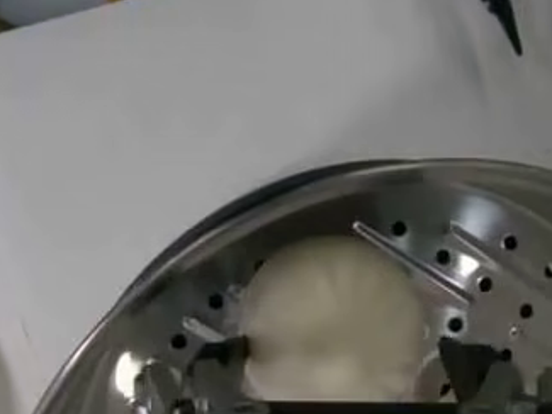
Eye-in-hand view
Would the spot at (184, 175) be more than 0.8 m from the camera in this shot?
no

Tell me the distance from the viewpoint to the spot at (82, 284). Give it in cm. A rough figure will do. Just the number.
38

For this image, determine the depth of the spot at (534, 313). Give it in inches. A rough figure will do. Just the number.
10

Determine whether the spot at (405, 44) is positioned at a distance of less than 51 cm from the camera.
yes

